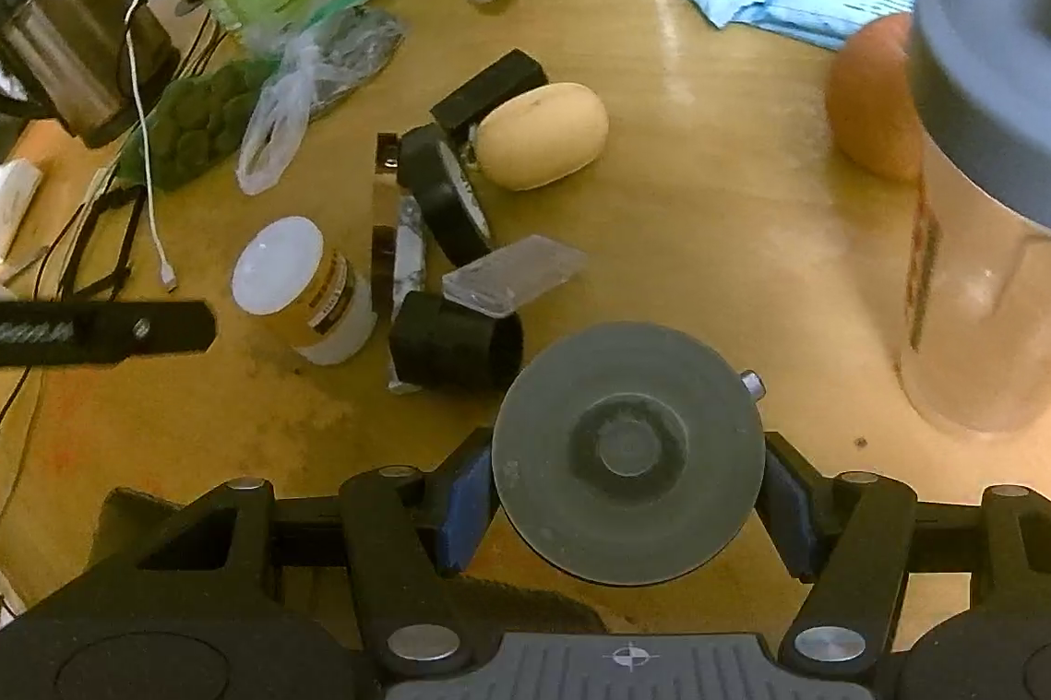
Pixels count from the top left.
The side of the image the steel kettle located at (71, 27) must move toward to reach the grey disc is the right.
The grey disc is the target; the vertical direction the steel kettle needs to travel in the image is down.
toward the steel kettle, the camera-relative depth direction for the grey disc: farther
